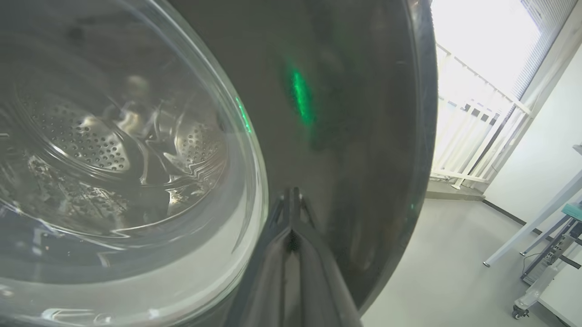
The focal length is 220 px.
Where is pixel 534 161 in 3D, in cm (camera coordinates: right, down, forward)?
(230.1, 3.0, 199.3)

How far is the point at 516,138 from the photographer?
2123mm

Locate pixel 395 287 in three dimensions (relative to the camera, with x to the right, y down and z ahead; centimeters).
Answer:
(39.7, 49.4, 83.7)

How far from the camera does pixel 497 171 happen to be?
2236 mm

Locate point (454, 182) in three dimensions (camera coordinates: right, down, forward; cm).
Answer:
(163.9, 24.1, 221.3)

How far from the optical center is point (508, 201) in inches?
83.98

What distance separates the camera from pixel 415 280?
2.985ft

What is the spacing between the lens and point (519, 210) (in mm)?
2050

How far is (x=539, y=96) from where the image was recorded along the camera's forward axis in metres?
1.99

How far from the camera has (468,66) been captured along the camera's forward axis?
165.6cm

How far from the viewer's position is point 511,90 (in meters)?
1.93

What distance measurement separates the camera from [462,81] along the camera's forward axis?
1.71 meters
